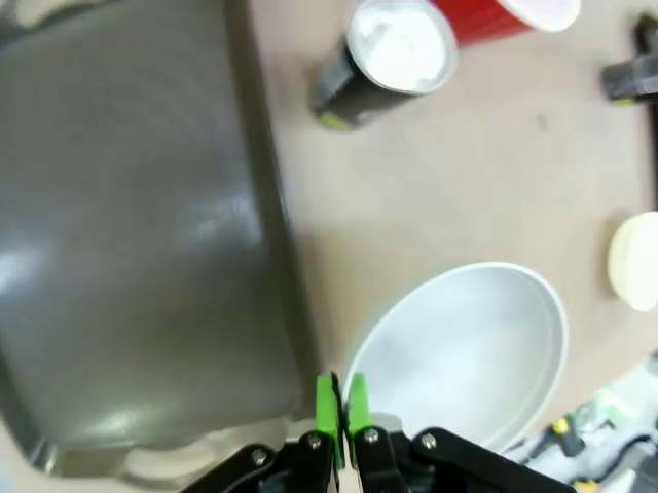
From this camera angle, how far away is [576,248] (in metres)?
0.338

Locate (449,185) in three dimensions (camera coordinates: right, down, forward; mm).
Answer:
(97, -54, 287)

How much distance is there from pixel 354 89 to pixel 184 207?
0.139 metres

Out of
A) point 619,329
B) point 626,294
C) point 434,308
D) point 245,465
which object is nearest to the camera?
point 245,465

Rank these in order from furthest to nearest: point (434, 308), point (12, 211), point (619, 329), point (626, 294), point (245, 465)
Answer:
point (619, 329), point (626, 294), point (12, 211), point (434, 308), point (245, 465)

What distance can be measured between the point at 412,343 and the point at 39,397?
0.305 meters

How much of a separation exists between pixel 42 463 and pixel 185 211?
27.4 centimetres

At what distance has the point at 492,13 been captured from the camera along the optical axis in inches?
7.16

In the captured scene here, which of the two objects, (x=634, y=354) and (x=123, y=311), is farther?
(x=634, y=354)

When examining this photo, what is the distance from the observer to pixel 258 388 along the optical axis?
27.7 cm

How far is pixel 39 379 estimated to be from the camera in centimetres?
22.9

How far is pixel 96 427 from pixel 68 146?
0.227 meters

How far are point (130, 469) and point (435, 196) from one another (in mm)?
343

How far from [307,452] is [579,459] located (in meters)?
0.945

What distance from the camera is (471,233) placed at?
0.985 feet

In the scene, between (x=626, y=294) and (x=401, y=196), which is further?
(x=626, y=294)

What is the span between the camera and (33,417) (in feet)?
0.758

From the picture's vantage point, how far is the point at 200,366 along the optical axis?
0.262 metres

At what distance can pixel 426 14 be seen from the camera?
14.3 cm

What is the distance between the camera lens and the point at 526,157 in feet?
0.990

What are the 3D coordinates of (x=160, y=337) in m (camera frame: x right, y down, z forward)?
(-0.123, 0.063, 0.250)

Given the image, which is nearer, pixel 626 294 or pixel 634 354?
pixel 626 294

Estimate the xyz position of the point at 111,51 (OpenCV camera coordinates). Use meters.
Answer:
(-0.154, -0.142, 0.205)
